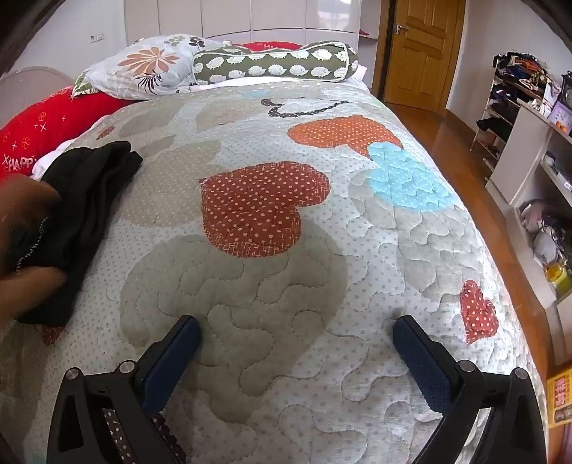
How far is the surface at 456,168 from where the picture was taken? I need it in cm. About 127.5 cm from the camera.
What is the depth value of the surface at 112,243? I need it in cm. It's about 14.1 cm away.
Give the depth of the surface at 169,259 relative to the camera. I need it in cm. Somewhere near 12.8 cm.
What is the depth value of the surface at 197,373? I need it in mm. Estimated at 86 mm.
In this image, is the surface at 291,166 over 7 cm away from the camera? yes
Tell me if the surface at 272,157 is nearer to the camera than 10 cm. no
